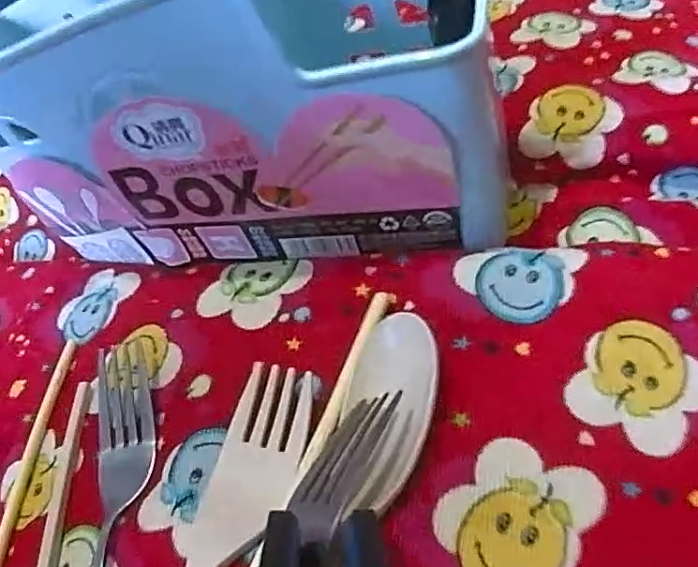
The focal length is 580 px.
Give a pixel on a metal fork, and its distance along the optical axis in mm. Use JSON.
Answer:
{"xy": [347, 449], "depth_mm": 142}

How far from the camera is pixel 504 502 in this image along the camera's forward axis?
12.5 cm

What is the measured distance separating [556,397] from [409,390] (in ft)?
0.126

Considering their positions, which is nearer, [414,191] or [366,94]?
[366,94]

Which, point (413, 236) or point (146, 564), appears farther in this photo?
point (413, 236)

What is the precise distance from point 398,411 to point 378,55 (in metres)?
0.125

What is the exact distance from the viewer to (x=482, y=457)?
0.134 metres

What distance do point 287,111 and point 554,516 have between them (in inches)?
4.77

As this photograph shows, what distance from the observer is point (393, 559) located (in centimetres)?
12.2

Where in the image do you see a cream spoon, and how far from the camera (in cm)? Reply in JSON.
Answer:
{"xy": [397, 369], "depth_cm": 15.4}

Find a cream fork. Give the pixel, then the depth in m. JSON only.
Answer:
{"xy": [259, 455], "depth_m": 0.152}

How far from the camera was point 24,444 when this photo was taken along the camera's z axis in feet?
0.608

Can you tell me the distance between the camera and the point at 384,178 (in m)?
0.165

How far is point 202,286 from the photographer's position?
204mm

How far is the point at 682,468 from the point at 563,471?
3.1cm

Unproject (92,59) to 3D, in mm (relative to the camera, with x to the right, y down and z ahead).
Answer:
(-69, -65, 140)

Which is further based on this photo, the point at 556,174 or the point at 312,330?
the point at 556,174

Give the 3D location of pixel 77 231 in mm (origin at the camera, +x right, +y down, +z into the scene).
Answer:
(-111, -24, 218)

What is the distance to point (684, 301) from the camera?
142 mm

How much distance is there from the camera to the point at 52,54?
139mm
